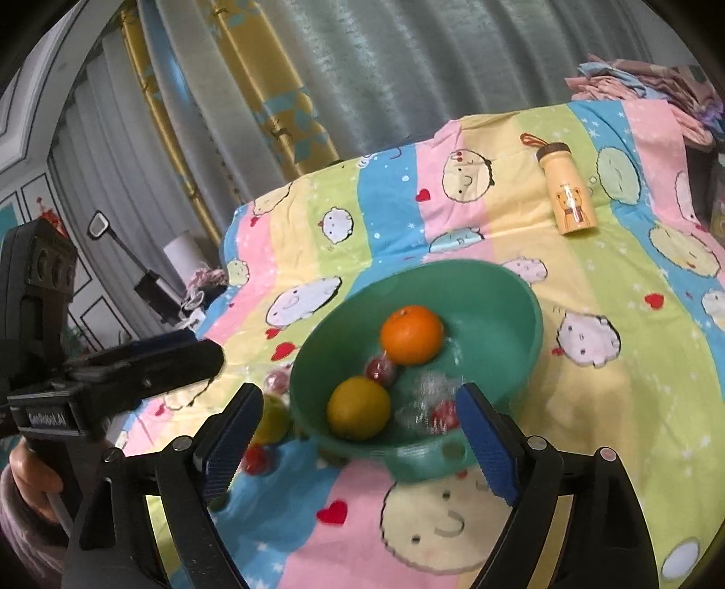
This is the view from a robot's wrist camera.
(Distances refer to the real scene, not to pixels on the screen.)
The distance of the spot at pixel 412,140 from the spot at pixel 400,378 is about 513mm.
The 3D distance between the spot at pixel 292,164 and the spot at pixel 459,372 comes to 944mm.
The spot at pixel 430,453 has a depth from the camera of 122mm.
